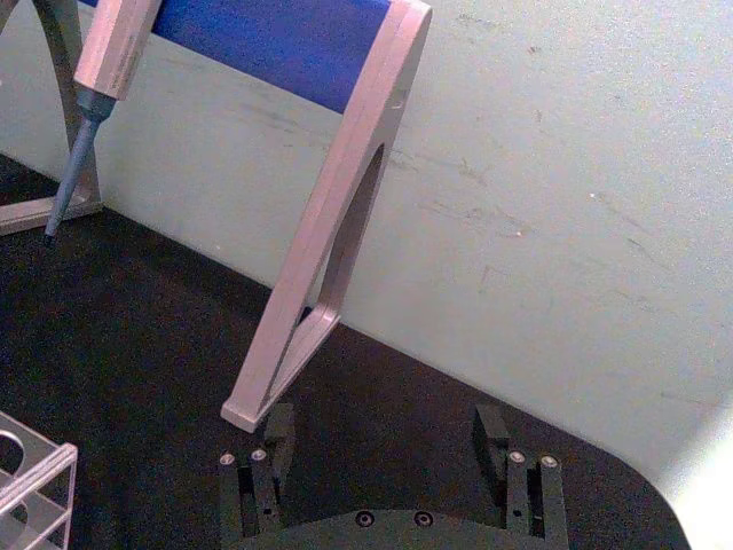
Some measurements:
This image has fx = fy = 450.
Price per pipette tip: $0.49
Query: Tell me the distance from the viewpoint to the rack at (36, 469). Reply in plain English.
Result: Roughly 0.158 m.
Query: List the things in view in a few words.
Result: Pipette, stand, clear rack, gripper, black surface, wall
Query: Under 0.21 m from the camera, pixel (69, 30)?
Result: no
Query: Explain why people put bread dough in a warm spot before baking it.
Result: Warmth helps the yeast work faster, so the dough rises.
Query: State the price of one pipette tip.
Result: One pipette tip costs $0.49.
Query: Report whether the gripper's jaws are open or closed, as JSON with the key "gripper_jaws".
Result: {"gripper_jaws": "open"}
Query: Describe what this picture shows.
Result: A gripper's two open jaws reach over a black surface toward a pale stand with a blue panel and a pipette hanging from it, with part of a clear rack at the lower left and a light wall behind.
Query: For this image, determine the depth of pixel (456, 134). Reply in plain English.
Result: Roughly 0.370 m.
